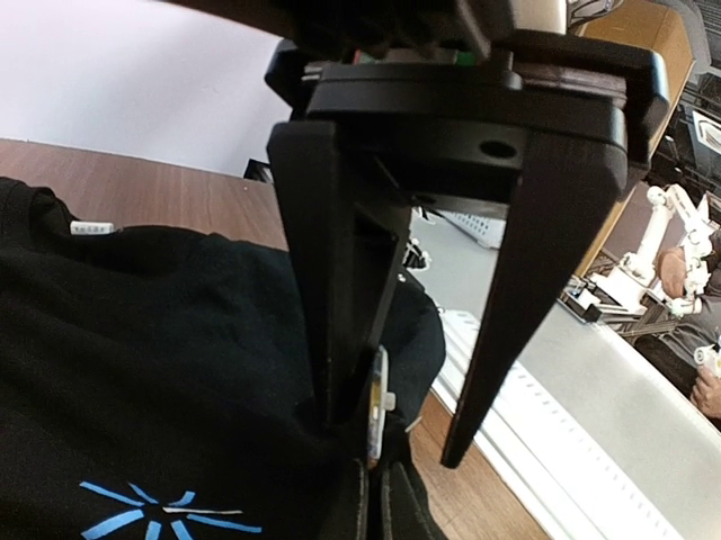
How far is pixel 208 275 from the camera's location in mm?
209

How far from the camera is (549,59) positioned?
0.217 feet

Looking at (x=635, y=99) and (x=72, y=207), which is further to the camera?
(x=72, y=207)

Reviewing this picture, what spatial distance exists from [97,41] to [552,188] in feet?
1.591

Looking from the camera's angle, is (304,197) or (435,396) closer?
(304,197)

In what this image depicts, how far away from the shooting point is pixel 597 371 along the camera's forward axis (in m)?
0.403

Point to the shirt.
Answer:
(135, 338)

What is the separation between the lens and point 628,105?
0.064 meters

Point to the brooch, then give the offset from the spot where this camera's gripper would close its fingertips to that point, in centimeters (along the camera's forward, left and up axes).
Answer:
[376,404], offset (0.2, -0.1, 2.1)

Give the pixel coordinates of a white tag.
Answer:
(90, 226)

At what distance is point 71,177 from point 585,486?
0.496 m

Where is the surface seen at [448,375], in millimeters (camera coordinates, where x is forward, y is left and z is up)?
(272, -58, -70)

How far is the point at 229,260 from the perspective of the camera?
22.0 cm

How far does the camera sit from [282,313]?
22.0 cm

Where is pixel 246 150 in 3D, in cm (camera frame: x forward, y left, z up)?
(48.8, 17.3, 18.2)

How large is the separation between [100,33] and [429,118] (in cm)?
46.0

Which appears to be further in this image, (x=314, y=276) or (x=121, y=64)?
(x=121, y=64)

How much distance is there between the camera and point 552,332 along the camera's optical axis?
45.3cm

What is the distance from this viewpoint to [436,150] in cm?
8.2

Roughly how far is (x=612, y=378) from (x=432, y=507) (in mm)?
369
